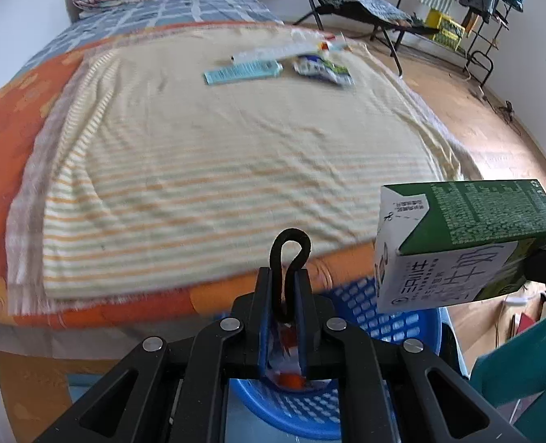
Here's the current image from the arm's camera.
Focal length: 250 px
closer: the teal tube seen at <242, 71> or point <199, 46>: The teal tube seen at <242, 71>
distance camera to point <431, 164>: 28.1 cm
depth offset point <274, 6> relative to point <136, 49>: 99.6 cm
estimated depth of point <401, 124>: 31.2 cm
depth to point <461, 60>: 169.4 cm
